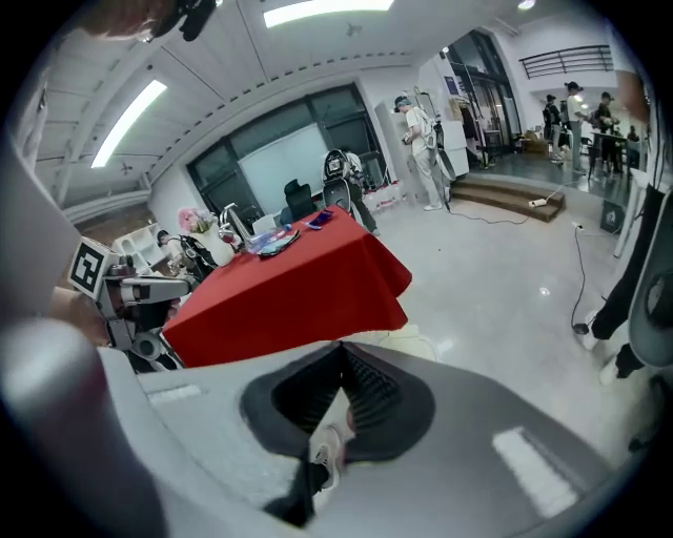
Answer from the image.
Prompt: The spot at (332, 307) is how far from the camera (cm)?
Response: 38 centimeters

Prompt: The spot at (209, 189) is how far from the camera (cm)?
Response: 243 centimeters

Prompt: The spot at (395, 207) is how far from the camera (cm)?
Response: 273 centimeters

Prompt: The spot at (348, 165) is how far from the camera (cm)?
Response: 160 centimeters

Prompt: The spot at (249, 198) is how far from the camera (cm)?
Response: 268 centimeters

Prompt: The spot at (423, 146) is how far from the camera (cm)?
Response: 170 centimeters

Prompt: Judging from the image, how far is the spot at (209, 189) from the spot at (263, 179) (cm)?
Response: 113 centimeters

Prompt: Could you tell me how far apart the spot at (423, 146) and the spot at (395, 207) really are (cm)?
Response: 116 centimeters

